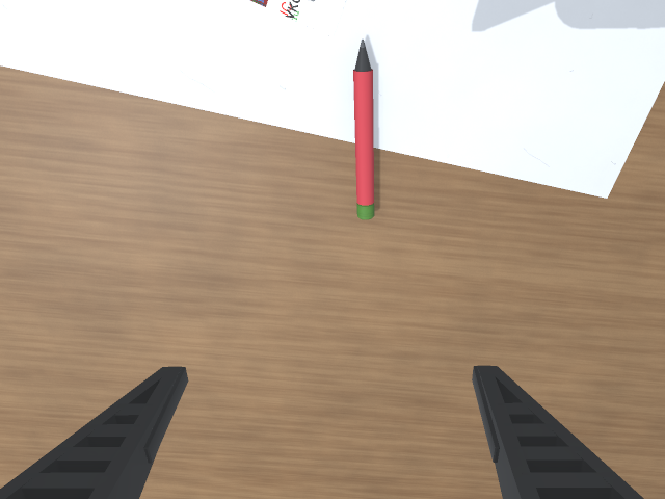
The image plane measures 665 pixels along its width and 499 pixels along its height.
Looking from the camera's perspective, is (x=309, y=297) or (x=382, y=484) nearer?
(x=309, y=297)

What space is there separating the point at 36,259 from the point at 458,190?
0.916ft

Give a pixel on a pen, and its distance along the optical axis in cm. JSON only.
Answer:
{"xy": [364, 134], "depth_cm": 29.7}

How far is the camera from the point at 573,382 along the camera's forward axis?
1.298 feet

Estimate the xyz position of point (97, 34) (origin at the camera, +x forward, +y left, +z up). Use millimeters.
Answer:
(290, 125, 114)

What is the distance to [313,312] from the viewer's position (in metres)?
0.37

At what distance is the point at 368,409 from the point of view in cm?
41.8

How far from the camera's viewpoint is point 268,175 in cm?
32.5

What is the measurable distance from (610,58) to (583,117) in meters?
0.03

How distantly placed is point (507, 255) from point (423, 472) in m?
0.22

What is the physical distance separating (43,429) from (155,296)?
173 millimetres

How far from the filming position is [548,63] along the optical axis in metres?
0.28

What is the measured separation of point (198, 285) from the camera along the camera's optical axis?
0.37m

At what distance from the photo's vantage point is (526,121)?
300 millimetres

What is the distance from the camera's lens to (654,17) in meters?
0.27

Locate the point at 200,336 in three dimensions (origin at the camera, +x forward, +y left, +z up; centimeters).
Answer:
(38.9, 9.5, -6.3)
